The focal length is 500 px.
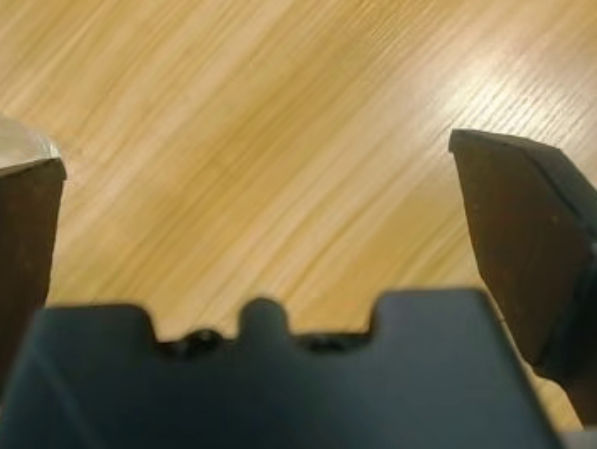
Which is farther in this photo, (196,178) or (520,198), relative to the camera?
(196,178)

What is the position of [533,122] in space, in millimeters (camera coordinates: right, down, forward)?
(133, -58, 292)

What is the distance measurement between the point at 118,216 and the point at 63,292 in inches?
2.31

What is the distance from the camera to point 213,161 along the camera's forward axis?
30.0cm

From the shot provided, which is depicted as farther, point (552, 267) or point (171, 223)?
point (171, 223)

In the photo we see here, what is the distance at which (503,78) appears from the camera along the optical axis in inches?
11.51

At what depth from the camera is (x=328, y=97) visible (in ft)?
0.97

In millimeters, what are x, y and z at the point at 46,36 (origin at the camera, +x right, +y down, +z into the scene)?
(-162, -121, 306)

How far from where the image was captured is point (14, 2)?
1.006ft

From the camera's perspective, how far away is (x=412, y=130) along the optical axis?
11.61 inches

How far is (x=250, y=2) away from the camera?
11.80 inches

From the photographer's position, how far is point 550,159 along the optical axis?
96 millimetres

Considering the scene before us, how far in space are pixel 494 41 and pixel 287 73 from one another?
0.12 meters

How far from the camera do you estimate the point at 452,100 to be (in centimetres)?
29.4

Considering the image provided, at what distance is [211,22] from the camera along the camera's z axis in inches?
11.84

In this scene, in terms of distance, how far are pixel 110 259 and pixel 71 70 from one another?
0.404 ft

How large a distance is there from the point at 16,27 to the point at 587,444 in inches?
14.30

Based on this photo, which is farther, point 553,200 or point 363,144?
point 363,144

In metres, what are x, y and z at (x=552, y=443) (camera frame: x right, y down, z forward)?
(0.022, 0.019, 0.046)

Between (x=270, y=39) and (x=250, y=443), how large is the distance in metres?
0.29

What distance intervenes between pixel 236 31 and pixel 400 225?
153 millimetres

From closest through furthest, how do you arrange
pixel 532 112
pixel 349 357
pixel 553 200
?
pixel 349 357 < pixel 553 200 < pixel 532 112

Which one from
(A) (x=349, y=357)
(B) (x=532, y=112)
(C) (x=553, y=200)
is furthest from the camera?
(B) (x=532, y=112)
